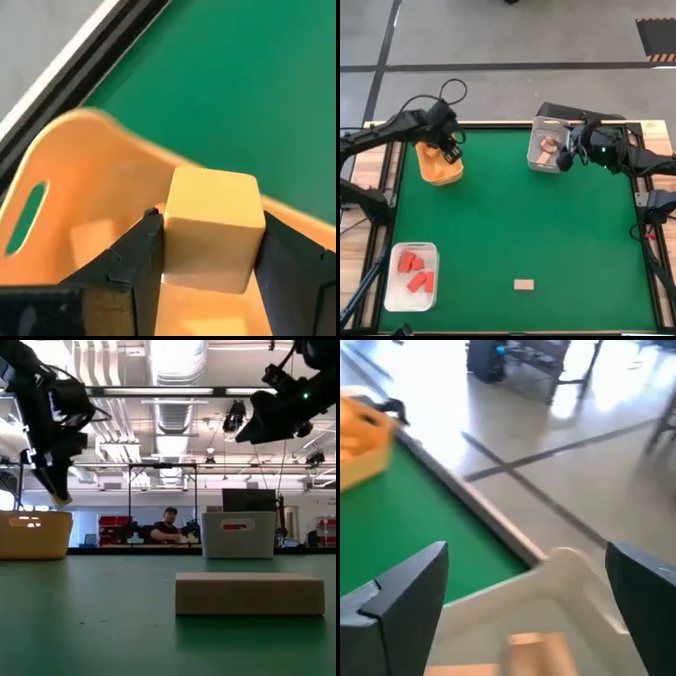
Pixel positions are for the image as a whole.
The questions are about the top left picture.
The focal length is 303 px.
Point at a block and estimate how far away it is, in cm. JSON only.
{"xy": [212, 229], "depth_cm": 8.6}
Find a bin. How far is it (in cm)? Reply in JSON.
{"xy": [74, 202], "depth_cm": 20.2}
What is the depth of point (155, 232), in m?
0.085
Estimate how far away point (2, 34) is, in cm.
116.8
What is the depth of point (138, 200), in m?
0.223
